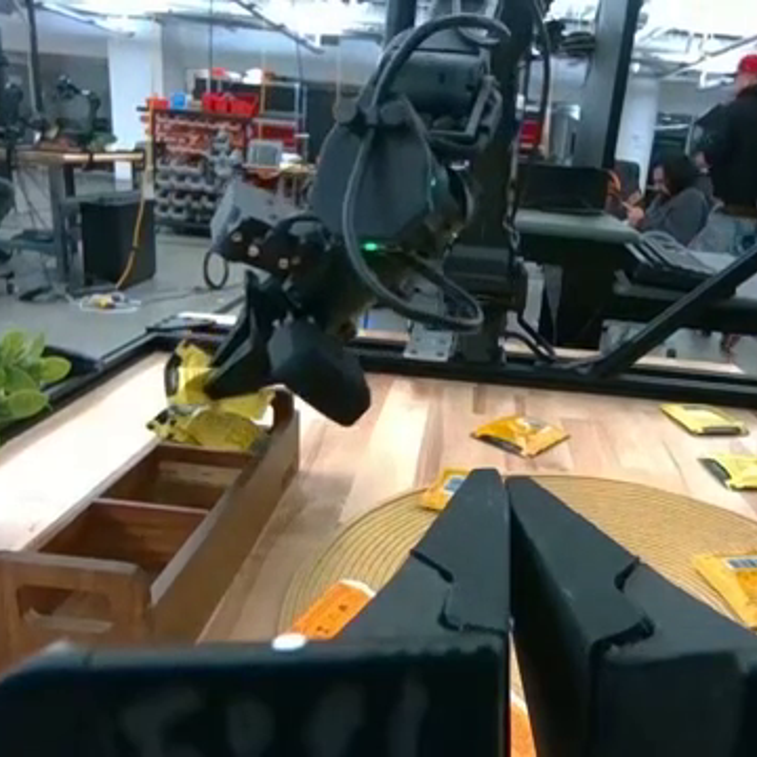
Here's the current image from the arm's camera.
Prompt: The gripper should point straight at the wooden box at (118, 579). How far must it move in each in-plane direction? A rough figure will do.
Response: left: 6 in and down: 5 in

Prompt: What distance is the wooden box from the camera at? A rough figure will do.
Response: approx. 12 in

